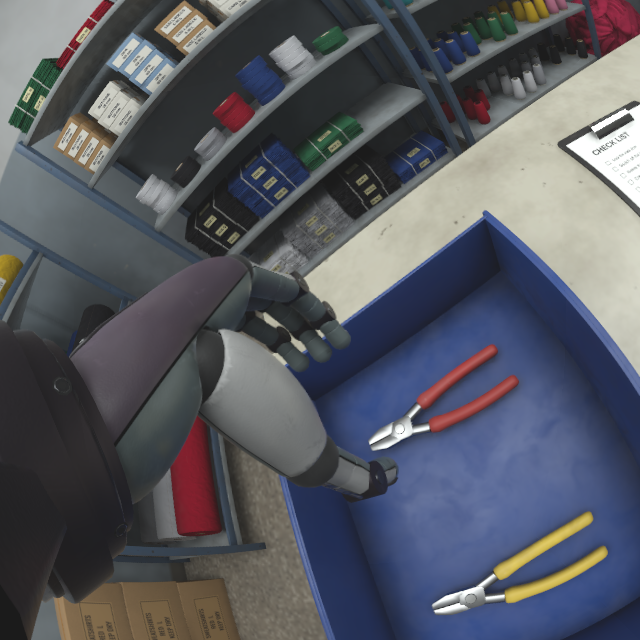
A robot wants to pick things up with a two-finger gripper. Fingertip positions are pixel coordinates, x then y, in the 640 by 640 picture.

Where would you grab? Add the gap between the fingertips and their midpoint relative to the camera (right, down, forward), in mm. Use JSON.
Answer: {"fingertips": [[504, 547], [527, 604]], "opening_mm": 71, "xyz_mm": [181, 236, 177]}

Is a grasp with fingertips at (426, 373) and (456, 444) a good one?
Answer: Yes

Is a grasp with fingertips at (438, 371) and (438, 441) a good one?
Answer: Yes

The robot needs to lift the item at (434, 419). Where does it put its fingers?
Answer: [[425, 382], [454, 437]]

